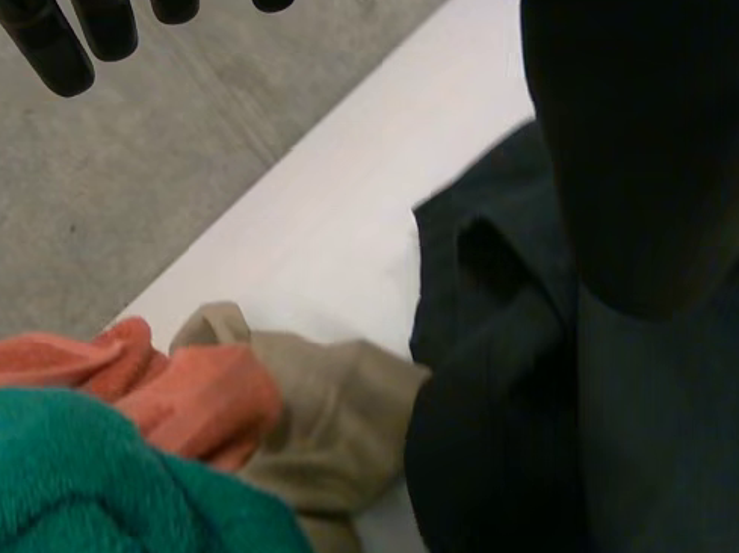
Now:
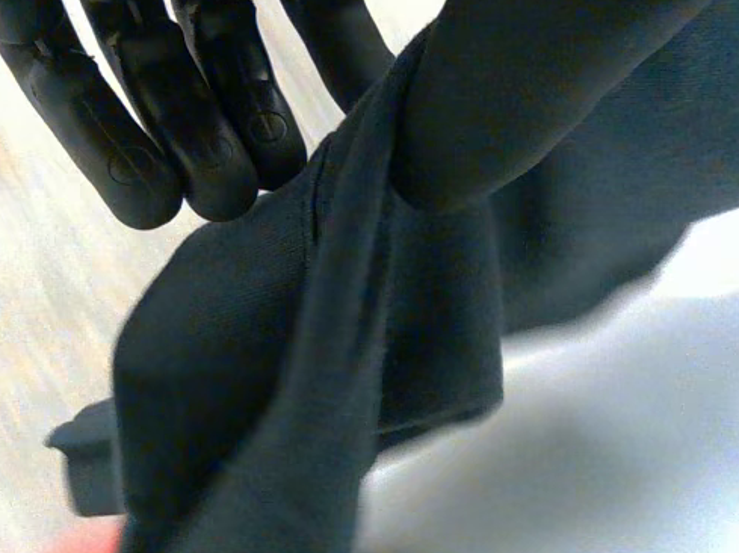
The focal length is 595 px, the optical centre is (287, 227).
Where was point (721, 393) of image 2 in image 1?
[481, 138]
